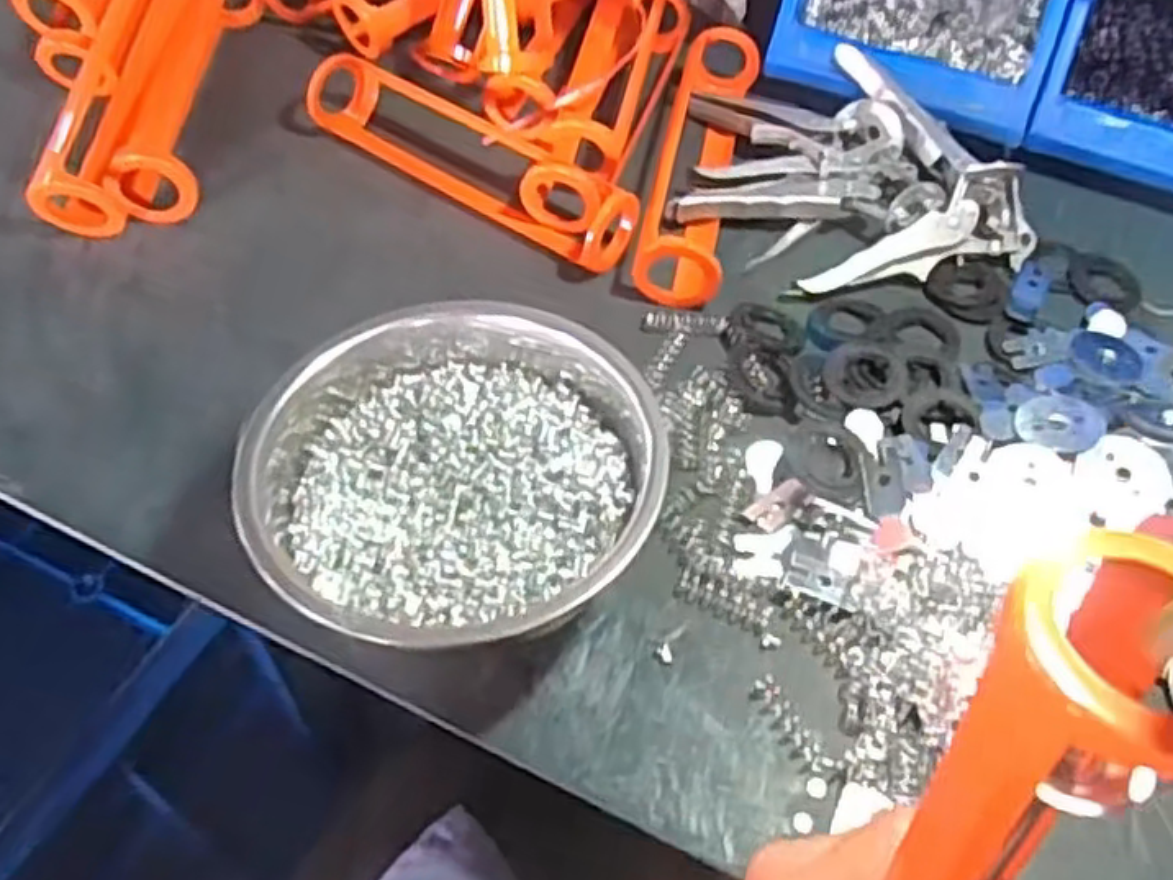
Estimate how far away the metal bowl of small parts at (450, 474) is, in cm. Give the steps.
Opposite edges: (232, 474), (670, 474)
Real size ≈ 21.0 cm
Size in the image = 670 − 232 = 438 px
Focal length ≈ 1030 px
Distance = focal length × real size ÷ size in the image = 1030 × 21.0 ÷ 438 = 49.4 cm
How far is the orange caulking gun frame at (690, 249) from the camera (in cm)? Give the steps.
Opposite edges: (734, 26), (669, 308)
Real size ≈ 19.5 cm
Size in the image = √((734 − 669)² + (308 − 26)²) = 289 px
Distance = focal length × real size ÷ size in the image = 1030 × 19.5 ÷ 289 = 69.5 cm
